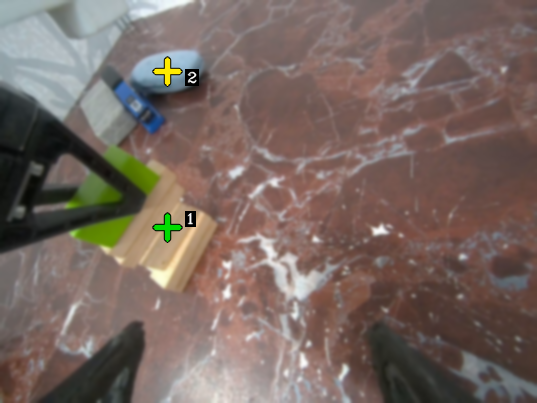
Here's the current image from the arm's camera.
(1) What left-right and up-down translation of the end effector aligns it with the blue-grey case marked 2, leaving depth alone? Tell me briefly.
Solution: You'd go 13.0 cm left and 9.9 cm up.
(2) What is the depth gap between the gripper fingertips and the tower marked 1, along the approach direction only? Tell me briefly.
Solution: 10.9 cm or so.
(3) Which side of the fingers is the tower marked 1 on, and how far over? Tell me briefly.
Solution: Should be 7.4 cm left.
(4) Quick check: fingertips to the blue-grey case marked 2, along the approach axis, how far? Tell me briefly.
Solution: 34.2 cm.
